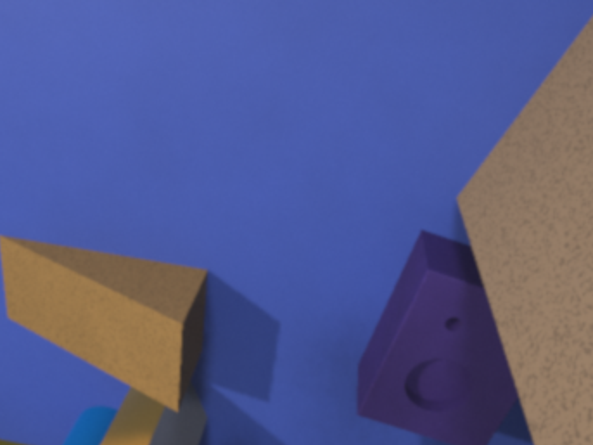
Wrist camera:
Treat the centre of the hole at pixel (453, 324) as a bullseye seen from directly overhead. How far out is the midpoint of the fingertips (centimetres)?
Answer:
around 3.9 cm
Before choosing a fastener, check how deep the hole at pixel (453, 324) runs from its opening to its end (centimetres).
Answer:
around 0.6 cm
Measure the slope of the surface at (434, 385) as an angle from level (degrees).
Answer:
around 0 degrees
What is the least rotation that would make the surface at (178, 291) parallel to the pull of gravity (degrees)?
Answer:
around 0 degrees
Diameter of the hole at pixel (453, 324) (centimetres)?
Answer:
around 0.6 cm
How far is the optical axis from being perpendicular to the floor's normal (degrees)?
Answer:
around 63 degrees
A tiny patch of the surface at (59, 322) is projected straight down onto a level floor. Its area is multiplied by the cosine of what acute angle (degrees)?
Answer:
around 23 degrees
